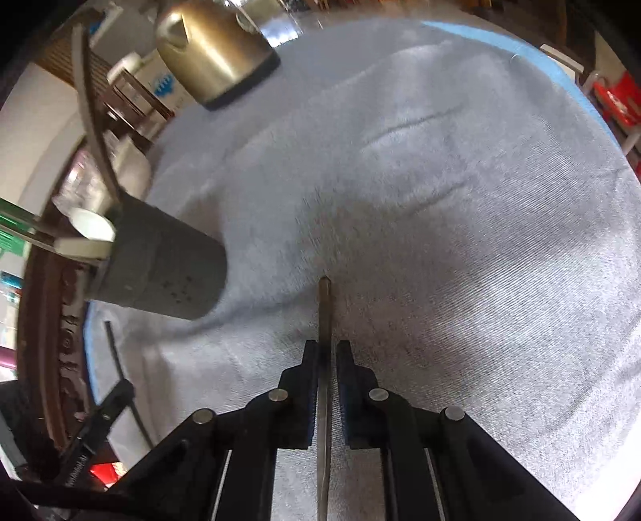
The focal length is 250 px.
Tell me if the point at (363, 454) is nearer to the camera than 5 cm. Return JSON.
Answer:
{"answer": false}
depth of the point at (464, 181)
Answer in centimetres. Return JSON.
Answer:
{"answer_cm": 14.0}
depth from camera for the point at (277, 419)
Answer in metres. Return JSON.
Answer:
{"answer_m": 0.073}
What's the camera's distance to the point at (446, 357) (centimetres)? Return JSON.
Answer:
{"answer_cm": 12.4}
